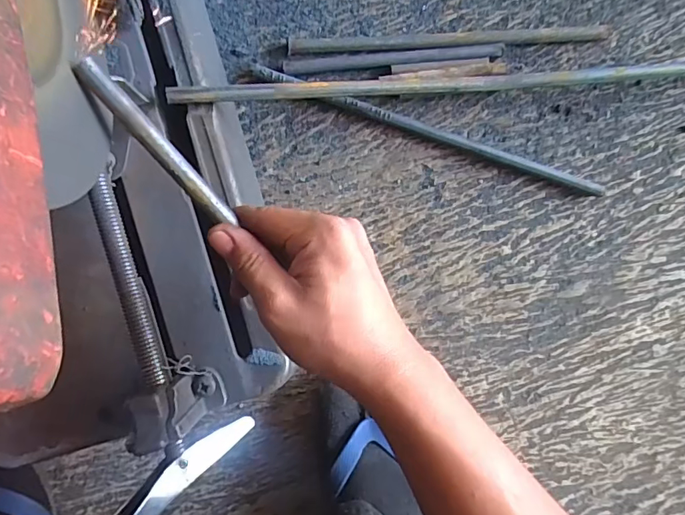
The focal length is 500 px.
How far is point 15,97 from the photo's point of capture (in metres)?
0.134

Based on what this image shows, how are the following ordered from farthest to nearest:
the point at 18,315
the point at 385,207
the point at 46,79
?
the point at 385,207, the point at 46,79, the point at 18,315

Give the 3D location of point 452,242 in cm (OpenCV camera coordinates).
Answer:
(10.2, -1.4, 46.1)

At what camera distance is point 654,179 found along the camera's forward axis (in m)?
0.462

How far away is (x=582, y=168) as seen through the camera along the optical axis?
0.462m

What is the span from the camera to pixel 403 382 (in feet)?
0.798

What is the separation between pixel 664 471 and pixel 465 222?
300 millimetres

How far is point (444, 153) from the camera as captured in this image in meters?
0.460

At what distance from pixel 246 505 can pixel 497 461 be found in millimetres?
305

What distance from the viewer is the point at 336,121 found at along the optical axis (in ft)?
1.503

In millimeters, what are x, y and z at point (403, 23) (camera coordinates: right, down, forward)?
(56, -216, 459)

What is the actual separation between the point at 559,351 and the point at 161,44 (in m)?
0.434

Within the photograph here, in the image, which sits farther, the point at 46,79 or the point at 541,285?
the point at 541,285

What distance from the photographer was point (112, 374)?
39.4 centimetres

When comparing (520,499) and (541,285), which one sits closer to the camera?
(520,499)

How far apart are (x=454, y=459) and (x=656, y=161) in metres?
0.377

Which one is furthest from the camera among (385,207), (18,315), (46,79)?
(385,207)

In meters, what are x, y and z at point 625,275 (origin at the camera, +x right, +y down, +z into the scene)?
(0.264, 0.016, 0.463)

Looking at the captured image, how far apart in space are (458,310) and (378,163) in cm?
15.5

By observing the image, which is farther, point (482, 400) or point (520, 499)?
point (482, 400)

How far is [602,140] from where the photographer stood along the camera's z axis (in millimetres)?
460

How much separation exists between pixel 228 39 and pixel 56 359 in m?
0.401

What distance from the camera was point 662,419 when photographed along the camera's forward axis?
469 mm
